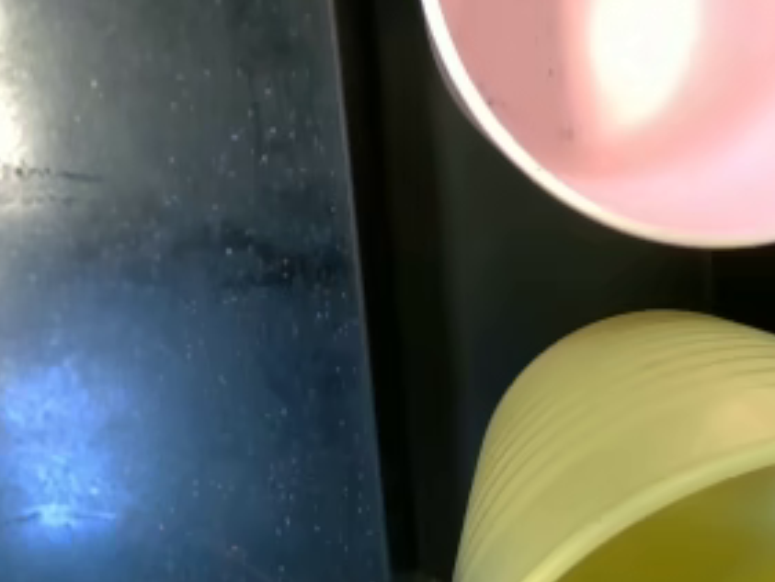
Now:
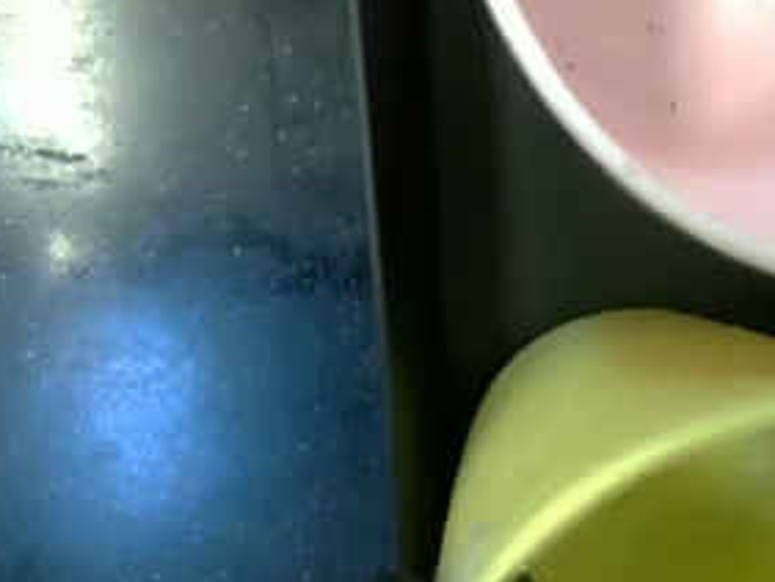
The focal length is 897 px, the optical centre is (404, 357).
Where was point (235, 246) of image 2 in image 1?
[227, 248]
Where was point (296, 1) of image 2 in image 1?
[274, 53]
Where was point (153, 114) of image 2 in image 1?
[159, 142]
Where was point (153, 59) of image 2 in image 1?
[159, 98]
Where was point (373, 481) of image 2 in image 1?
[342, 438]
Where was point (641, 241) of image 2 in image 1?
[548, 237]
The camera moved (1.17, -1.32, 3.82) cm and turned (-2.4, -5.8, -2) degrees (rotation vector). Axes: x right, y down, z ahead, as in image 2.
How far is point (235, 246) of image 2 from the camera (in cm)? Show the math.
In image 1: (227, 248)
Lens distortion: small
With the camera's turn undone = (227, 248) rotated by (2.4, 5.8, 2) degrees = (324, 207)
Parallax in x = 324 - 235 = 89 px
Pixels from centre = 324 - 404 = -80 px
Depth = (focal length · move right - pixels from centre · move ahead) / parallax = (897 · 1.17 - (-80) · 3.82) / 89 = (1049.49 - (-305.6)) / 89 = 1355.09 / 89 = 15.2 cm
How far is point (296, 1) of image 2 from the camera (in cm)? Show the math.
In image 1: (274, 53)
Lens distortion: small
With the camera's turn undone = (274, 53) rotated by (2.4, 5.8, 2) degrees = (376, 11)
Parallax in x = 376 - 296 = 80 px
Pixels from centre = 376 - 404 = -28 px
Depth = (focal length · move right - pixels from centre · move ahead) / parallax = (897 · 1.17 - (-28) · 3.82) / 80 = (1049.49 - (-106.96)) / 80 = 1156.45 / 80 = 14.5 cm
